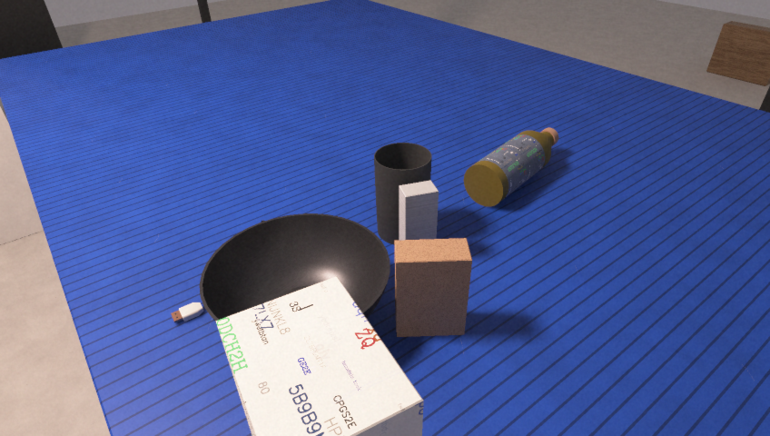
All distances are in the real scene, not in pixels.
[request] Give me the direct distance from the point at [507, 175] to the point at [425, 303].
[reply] 268 mm
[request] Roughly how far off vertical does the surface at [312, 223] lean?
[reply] 16 degrees
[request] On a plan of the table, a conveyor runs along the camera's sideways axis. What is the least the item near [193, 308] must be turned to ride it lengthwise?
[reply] 34 degrees
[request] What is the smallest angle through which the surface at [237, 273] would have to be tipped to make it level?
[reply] 56 degrees
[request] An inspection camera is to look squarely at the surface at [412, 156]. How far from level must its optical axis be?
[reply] 0 degrees
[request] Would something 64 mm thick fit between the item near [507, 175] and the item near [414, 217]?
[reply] yes
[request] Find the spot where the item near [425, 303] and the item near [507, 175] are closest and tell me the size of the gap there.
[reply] 202 mm
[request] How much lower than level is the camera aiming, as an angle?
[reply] 36 degrees
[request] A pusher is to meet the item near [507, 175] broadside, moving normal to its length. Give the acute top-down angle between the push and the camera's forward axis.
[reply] 48 degrees
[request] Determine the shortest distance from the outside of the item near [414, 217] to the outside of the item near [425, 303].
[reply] 81 mm
